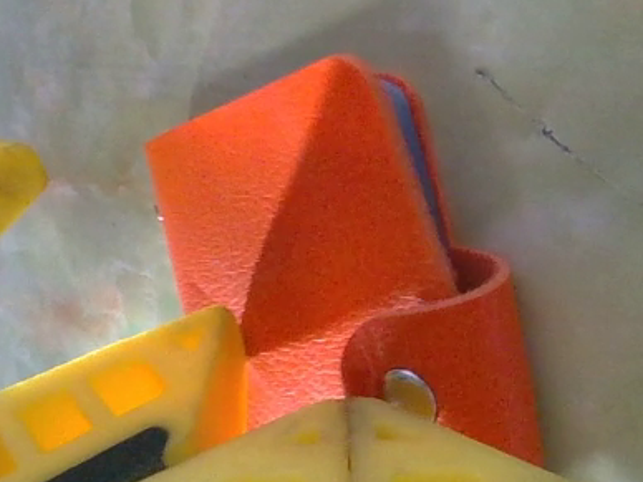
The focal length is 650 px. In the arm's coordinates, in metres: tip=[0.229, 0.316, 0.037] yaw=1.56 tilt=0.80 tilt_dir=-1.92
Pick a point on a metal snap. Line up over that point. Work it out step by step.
Metal snap: at (410, 393)
Where the gripper would land: (445, 372)
Gap right in the image: about 0.005 m (measured in the arm's xy plane; from this camera angle, the point appears left of the landing spot)
Gap up in the image: about 0.005 m (measured in the arm's xy plane; from this camera angle, the point appears below the landing spot)
Image right, in the arm's axes = (cos(yaw), sin(yaw)) = (cos(1.56), sin(1.56)) = (0.011, 1.000)
Image up, in the arm's axes = (-sin(yaw), cos(yaw)) = (-1.000, 0.011)
Move = gap right * image right + gap up * image up = 0.005 * (0.011, 1.000) + 0.005 * (-1.000, 0.011) = (-0.005, 0.005) m
New position = tip + move = (0.229, 0.316) + (-0.005, 0.005) = (0.224, 0.321) m
Distance to move = sqrt((-0.005)^2 + 0.005^2) = 0.007 m
Lined up before moving (within 0.02 m)? 0.007 < 0.02, so yes
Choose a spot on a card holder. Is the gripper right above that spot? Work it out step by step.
Card holder: at (300, 231)
Where the gripper would land: (445, 372)
Gap right in the image: about -0.020 m
Gap up in the image: about 0.025 m
Image right, in the arm's axes = (cos(yaw), sin(yaw)) = (cos(1.56), sin(1.56)) = (0.011, 1.000)
Image up, in the arm's axes = (-sin(yaw), cos(yaw)) = (-1.000, 0.011)
Move = gap right * image right + gap up * image up = -0.020 * (0.011, 1.000) + 0.025 * (-1.000, 0.011) = (-0.025, -0.020) m
New position = tip + move = (0.229, 0.316) + (-0.025, -0.020) = (0.204, 0.296) m
Distance to move = sqrt((-0.025)^2 + (-0.020)^2) = 0.032 m
Lined up (within 0.02 m)? 0.032 >= 0.02, so no
